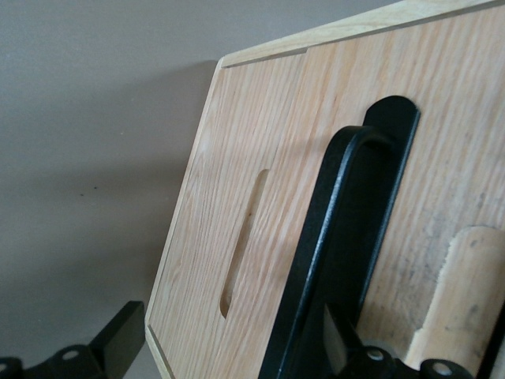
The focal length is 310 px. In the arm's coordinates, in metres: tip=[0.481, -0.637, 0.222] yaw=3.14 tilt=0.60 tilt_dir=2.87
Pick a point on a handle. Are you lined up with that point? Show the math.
Handle: at (338, 238)
Where the gripper would land, going straight down: (134, 192)
Offset right in the picture ~ 0.032 m
Offset up in the picture ~ 0.039 m, after correcting for the viewing angle (in raw pixels, the point is below the landing spot)
Picture right, in the arm's axes = (cos(yaw), sin(yaw)) = (cos(3.14), sin(3.14)) = (-1.000, 0.002)
Picture up, in the arm's axes = (-sin(yaw), cos(yaw)) = (-0.002, -1.000)
Move = offset right * picture right + offset up * picture up = 0.032 * (-1.000, 0.002) + 0.039 * (-0.002, -1.000) = (-0.032, -0.039) m
New position = tip + move = (0.481, -0.637) + (-0.032, -0.039) = (0.449, -0.676) m
Distance to move = sqrt((-0.032)**2 + (-0.039)**2) = 0.050 m
Lined up (within 0.02 m)? 0.050 >= 0.02, so no
